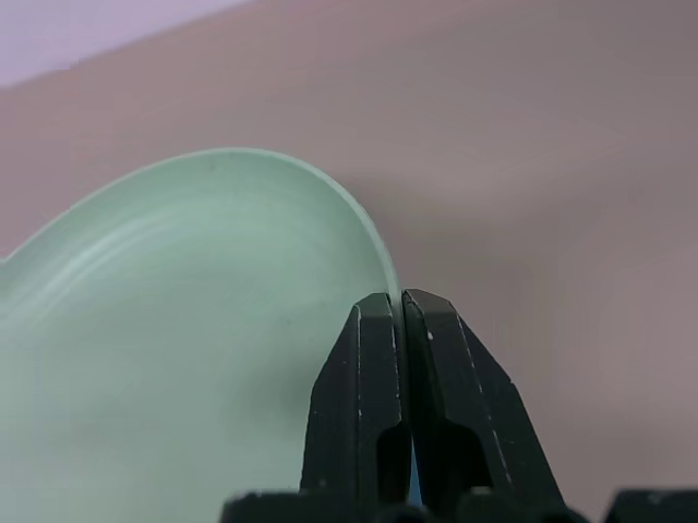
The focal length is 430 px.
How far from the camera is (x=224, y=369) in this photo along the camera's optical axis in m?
0.139

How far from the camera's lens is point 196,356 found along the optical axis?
0.148 metres

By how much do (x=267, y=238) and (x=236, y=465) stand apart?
0.244 ft

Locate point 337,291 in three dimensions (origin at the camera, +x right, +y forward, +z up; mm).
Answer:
(-2, 129, -9)

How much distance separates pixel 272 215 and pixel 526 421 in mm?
112

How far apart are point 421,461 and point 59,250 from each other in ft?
0.610

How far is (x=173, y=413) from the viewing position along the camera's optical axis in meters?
0.137

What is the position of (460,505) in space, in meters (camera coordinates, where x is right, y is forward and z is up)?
(0.015, 0.053, -0.031)

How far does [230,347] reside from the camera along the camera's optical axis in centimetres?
14.4

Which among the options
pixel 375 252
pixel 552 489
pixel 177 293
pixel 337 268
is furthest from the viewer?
pixel 177 293

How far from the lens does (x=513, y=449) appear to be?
61 millimetres

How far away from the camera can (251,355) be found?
0.451 ft

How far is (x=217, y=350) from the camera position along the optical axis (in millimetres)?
145

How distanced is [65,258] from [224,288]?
8.5 centimetres

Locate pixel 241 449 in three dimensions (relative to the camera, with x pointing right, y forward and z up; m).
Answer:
(-0.029, 0.120, -0.053)

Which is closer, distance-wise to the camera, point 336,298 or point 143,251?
point 336,298

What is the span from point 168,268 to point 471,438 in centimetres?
14.8

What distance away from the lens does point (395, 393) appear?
2.64 inches

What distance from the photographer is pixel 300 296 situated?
0.138m

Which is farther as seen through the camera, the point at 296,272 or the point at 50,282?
the point at 50,282

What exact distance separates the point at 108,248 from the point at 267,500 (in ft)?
0.553

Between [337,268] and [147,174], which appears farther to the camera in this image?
[147,174]

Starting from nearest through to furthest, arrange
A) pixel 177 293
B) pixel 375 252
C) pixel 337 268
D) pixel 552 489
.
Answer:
pixel 552 489 → pixel 375 252 → pixel 337 268 → pixel 177 293
